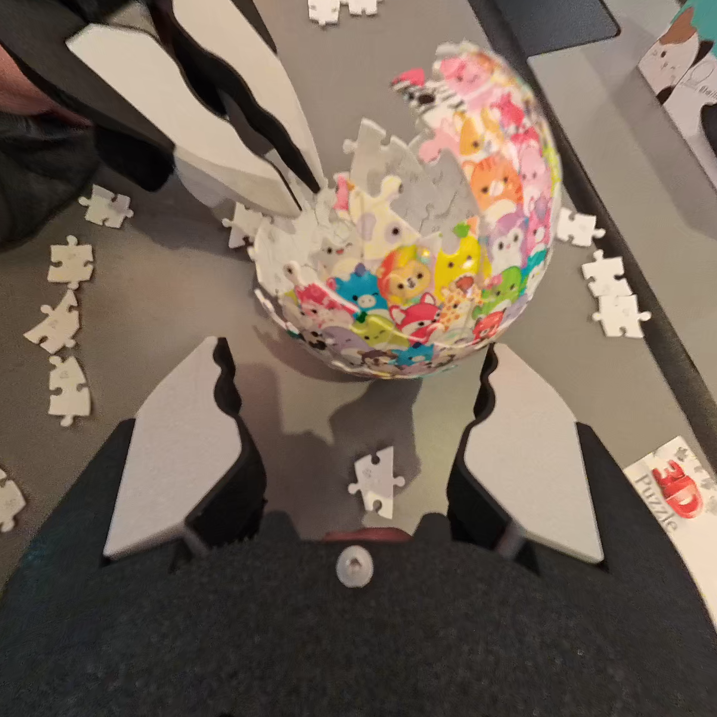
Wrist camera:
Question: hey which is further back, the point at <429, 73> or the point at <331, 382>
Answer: Looks like the point at <429, 73>.

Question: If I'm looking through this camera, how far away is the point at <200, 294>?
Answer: Close to 20.9 cm.

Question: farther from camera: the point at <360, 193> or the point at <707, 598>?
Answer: Farther: the point at <707, 598>

